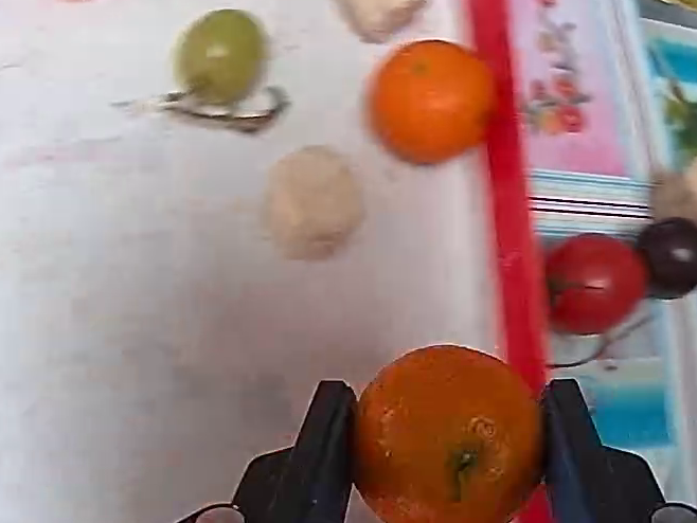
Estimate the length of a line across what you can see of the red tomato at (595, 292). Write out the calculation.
Real span ≈ 2.8 cm
Endpoints: (595, 234), (595, 334)
Span in pixels = 334 − 234 = 100 px
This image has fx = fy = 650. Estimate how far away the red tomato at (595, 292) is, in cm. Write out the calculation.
Depth = focal length × real span ÷ span in pixels = 650 × 2.8 ÷ 100 = 18.2 cm
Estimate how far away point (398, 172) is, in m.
0.198
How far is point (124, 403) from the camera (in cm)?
14.8
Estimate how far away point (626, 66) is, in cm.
25.3
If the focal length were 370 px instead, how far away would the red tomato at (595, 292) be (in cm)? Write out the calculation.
Depth = focal length × real span ÷ span in pixels = 370 × 2.8 ÷ 100 = 10.4 cm
